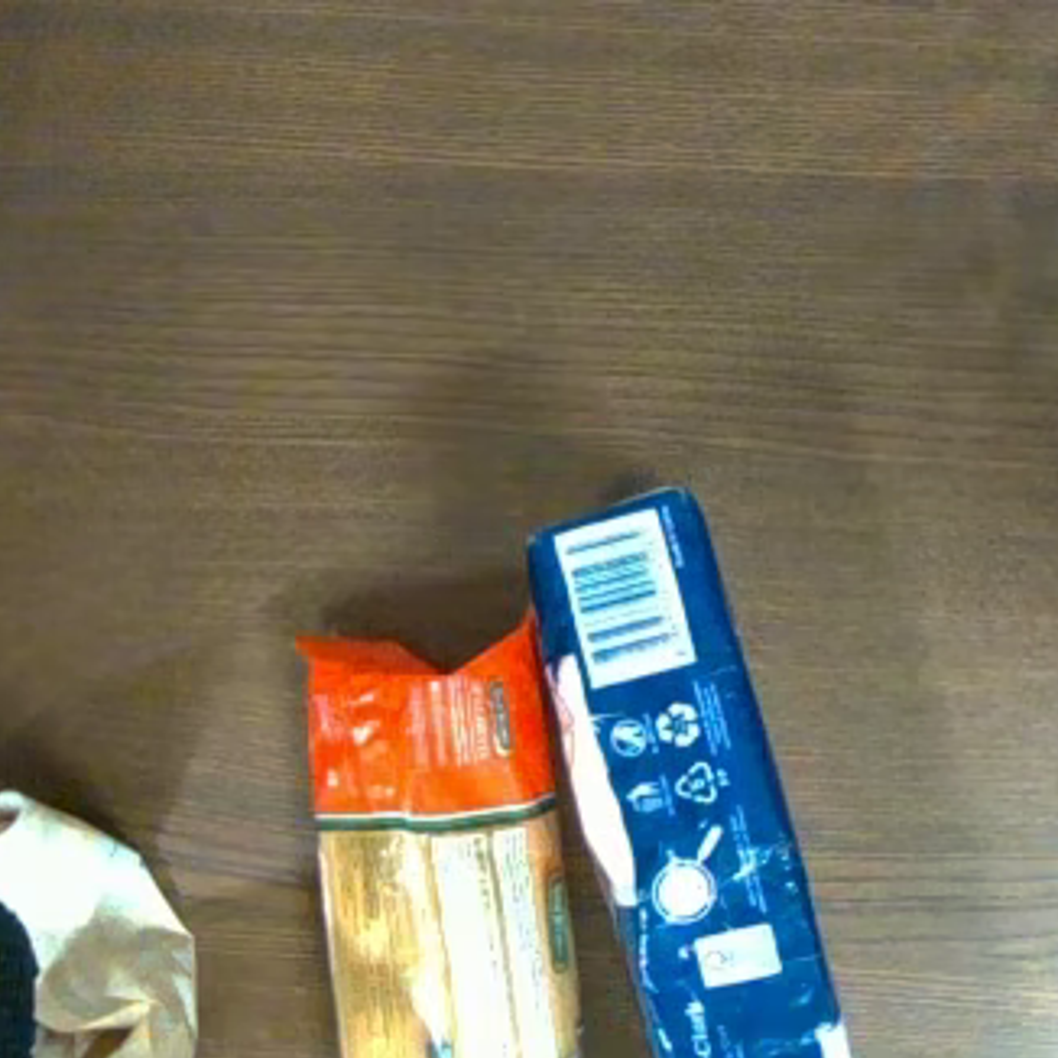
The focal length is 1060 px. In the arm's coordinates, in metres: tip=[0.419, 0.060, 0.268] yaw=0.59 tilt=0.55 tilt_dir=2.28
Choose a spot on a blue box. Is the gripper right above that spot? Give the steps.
Blue box: at (666, 757)
Going straight down, the gripper lands at: (656, 775)
Gap right in the image: about 0.003 m
Gap up in the image: about 0.004 m
Image right, in the arm's axes = (cos(yaw), sin(yaw)) = (cos(0.59), sin(0.59)) = (0.831, 0.556)
Image up, in the arm's axes = (-sin(yaw), cos(yaw)) = (-0.556, 0.831)
Move = gap right * image right + gap up * image up = 0.003 * (0.831, 0.556) + 0.004 * (-0.556, 0.831) = (0.000, 0.005) m
Target = tip + move = (0.419, 0.060) + (0.000, 0.005) = (0.419, 0.065) m
Distance to move = sqrt(0.000^2 + 0.005^2) = 0.005 m
Lined up (within 0.02 m)? 0.005 < 0.02, so yes
